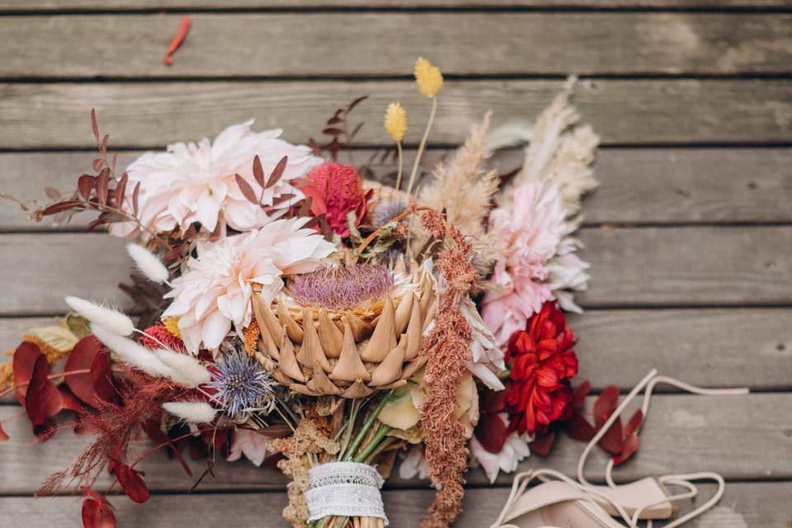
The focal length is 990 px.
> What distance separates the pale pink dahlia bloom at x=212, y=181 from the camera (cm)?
The pale pink dahlia bloom at x=212, y=181 sits about 85.3 cm away.
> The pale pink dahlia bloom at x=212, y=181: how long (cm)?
Around 19.0 cm long.
